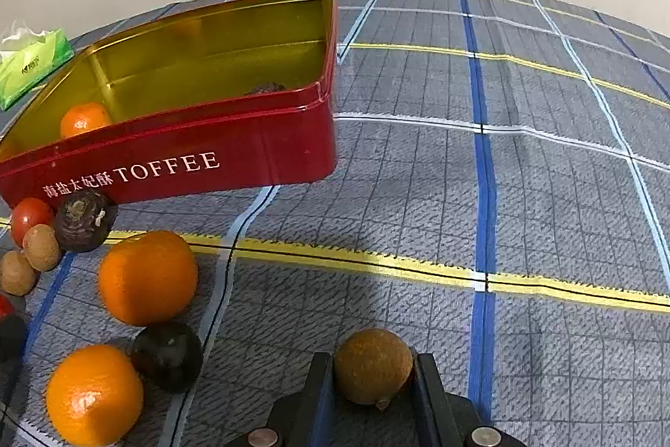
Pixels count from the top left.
(1) If the robot pushed the dark round fruit at (165, 351) sideways toward the brown round fruit at (372, 366), would it push to the right or left, as seen by the camera?
Solution: Right.
(2) Moving the brown round fruit at (372, 366) only sideways to close the gap with the dark round fruit at (165, 351), does it go right or left?
Solution: Left.
